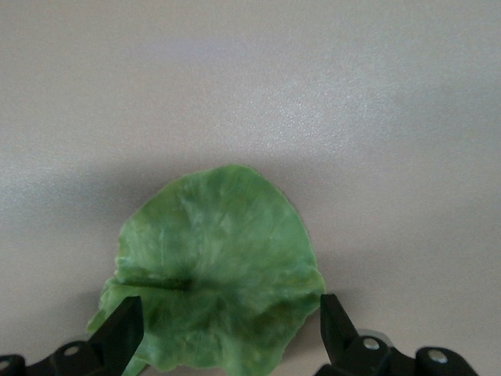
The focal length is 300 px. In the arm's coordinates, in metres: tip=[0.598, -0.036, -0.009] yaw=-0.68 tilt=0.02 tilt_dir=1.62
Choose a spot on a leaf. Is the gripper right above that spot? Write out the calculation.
Leaf: at (216, 258)
Going straight down, the gripper lands at: (232, 299)
Offset right in the picture ≈ -0.007 m
Offset up in the picture ≈ 0.026 m
Picture right, in the arm's axes = (cos(yaw), sin(yaw)) = (cos(-0.68), sin(-0.68)) = (0.778, -0.629)
Picture up, in the arm's axes = (-sin(yaw), cos(yaw)) = (0.629, 0.778)
Move = offset right × picture right + offset up × picture up = -0.007 × (0.778, -0.629) + 0.026 × (0.629, 0.778) = (0.011, 0.025) m
Goal = tip + move = (0.598, -0.036) + (0.011, 0.025) = (0.609, -0.011) m
Length of the move = √(0.011² + 0.025²) = 0.027 m
Lined up (within 0.02 m)? 0.027 ≥ 0.02, so no
